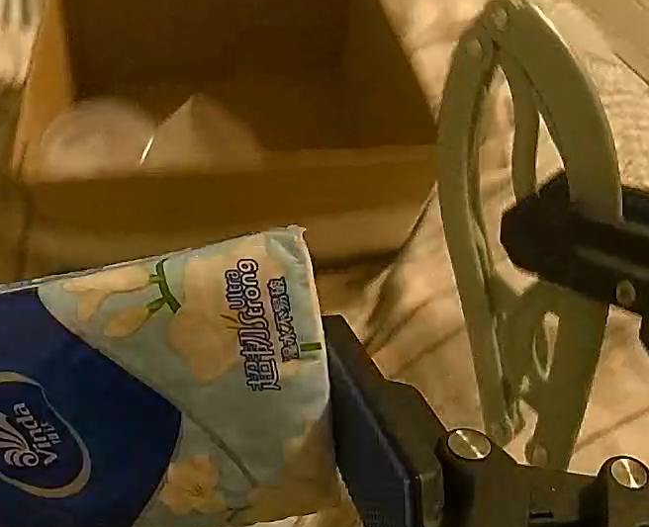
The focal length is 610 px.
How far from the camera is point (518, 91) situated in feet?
0.47

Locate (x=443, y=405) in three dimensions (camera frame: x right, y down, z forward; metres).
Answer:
(0.060, 0.068, 0.285)

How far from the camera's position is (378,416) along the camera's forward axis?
0.09 metres

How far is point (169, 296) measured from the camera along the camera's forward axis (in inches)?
3.71

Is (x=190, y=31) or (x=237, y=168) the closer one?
(x=237, y=168)

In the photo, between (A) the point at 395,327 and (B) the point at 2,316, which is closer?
(B) the point at 2,316

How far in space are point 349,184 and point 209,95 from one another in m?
0.19

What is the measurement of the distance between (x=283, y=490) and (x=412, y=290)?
10.39 inches

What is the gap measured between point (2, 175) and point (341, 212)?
213 millimetres

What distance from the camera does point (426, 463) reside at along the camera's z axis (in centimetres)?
8.3

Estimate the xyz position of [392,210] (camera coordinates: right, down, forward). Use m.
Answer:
(0.037, -0.028, 0.330)

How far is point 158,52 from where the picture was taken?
1.352 ft

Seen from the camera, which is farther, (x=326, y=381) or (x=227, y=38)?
(x=227, y=38)

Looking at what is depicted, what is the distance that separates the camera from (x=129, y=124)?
305 mm

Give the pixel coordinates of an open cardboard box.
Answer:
(232, 102)

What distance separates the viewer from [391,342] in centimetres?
32.9

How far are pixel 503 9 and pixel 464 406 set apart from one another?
19.5cm

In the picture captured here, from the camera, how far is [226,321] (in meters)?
0.10
